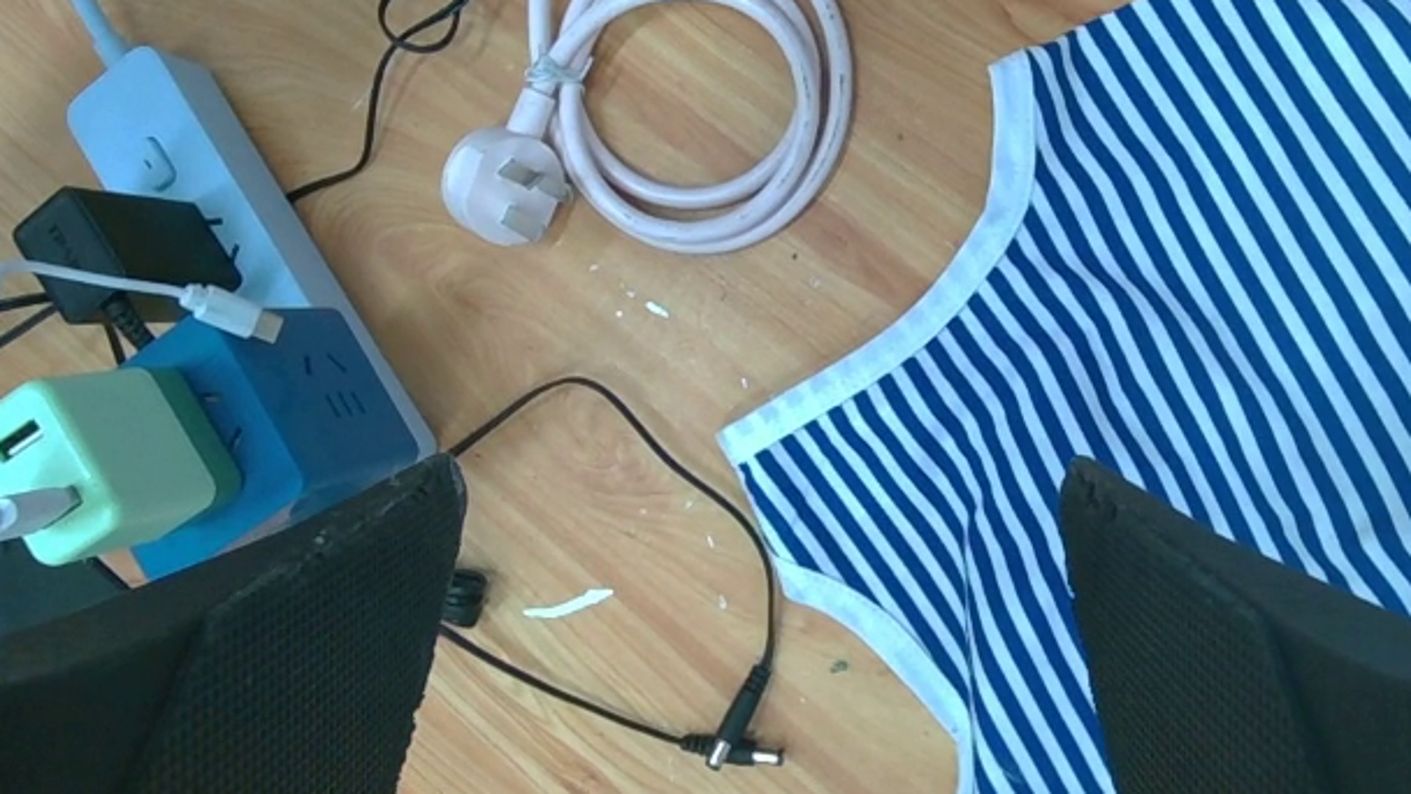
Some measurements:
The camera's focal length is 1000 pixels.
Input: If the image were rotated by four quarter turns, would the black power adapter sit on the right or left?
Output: Left.
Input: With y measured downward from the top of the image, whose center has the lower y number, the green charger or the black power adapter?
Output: The black power adapter.
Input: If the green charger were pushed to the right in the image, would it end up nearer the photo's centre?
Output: Yes.
